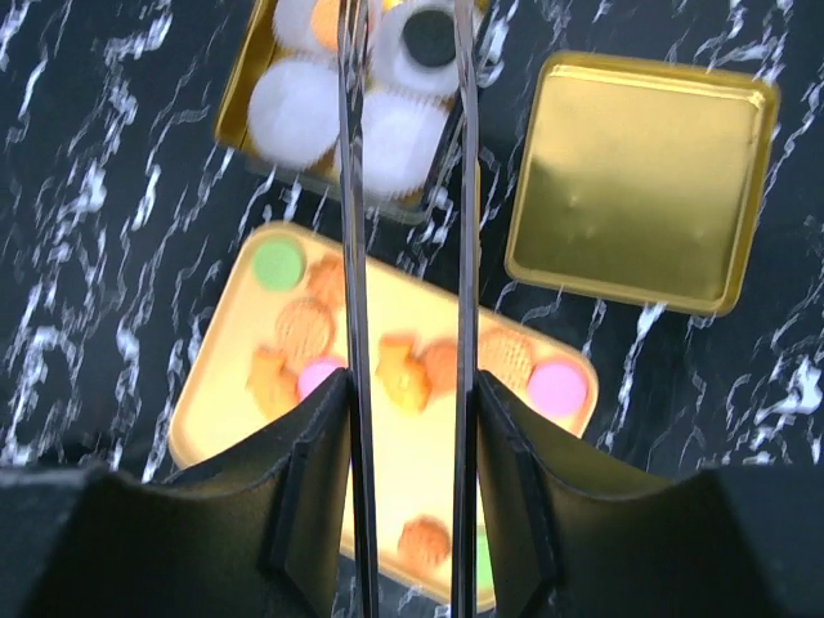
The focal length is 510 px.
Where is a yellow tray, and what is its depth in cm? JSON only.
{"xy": [648, 153], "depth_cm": 38.8}
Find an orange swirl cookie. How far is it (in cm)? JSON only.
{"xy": [304, 325], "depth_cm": 40.7}
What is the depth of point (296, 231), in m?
0.415
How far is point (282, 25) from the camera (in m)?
0.392
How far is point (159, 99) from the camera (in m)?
0.434
